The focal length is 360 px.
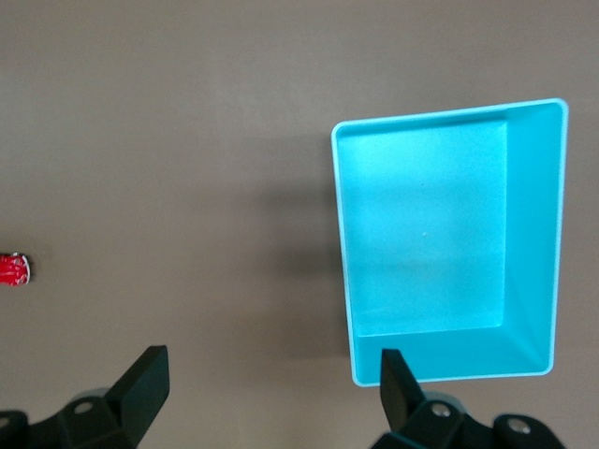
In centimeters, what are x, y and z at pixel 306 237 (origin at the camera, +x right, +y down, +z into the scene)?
(0.7, 1.6, 50.9)

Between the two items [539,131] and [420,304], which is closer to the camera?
[539,131]

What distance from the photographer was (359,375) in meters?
0.455

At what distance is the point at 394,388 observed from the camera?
0.124m

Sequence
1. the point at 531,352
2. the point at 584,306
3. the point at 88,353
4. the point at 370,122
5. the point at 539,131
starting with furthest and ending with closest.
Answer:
the point at 88,353 > the point at 584,306 > the point at 531,352 > the point at 539,131 > the point at 370,122

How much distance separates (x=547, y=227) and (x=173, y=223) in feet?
1.551

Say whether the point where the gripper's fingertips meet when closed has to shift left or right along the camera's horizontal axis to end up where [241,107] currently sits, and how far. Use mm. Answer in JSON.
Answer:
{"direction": "left", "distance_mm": 68}

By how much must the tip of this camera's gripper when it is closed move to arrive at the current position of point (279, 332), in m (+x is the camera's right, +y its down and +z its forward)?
(-0.023, 0.100, 0.380)

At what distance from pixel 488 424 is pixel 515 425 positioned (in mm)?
578

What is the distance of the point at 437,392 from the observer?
551 mm

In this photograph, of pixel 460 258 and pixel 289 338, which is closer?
pixel 460 258

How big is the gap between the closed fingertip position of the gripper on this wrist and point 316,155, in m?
0.356

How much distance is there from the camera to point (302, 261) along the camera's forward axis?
517 mm

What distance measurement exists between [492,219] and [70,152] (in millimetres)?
588

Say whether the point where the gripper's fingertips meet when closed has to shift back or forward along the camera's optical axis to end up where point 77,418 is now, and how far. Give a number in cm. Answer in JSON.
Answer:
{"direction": "back", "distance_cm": 6.3}

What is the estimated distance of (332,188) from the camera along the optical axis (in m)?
0.492

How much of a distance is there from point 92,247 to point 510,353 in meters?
0.598

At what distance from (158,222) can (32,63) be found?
0.862 feet

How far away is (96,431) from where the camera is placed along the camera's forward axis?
0.096 metres

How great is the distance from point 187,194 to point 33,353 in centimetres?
37.3

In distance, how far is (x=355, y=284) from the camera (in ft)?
1.707

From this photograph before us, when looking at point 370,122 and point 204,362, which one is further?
point 204,362

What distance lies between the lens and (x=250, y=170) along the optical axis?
49.2cm

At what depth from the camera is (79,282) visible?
0.542 metres

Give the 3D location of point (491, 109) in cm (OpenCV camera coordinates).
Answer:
(19.4, -11.8, 36.6)

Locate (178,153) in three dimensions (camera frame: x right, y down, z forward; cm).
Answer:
(-16.8, -9.8, 49.2)

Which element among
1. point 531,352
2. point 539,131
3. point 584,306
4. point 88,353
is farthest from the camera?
point 88,353
